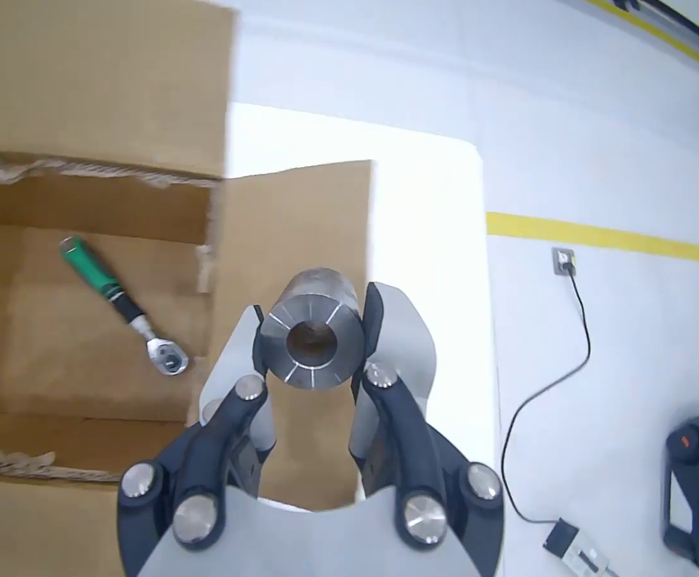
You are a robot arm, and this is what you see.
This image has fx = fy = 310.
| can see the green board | no |
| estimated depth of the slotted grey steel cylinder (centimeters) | 11.1 |
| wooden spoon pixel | not visible |
